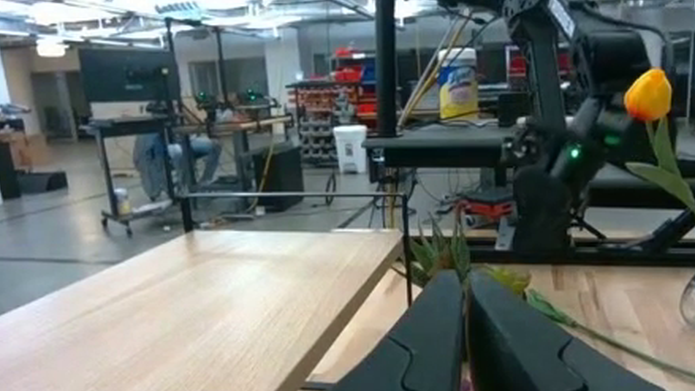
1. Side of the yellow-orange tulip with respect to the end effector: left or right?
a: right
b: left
a
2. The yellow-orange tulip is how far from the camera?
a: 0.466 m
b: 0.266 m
a
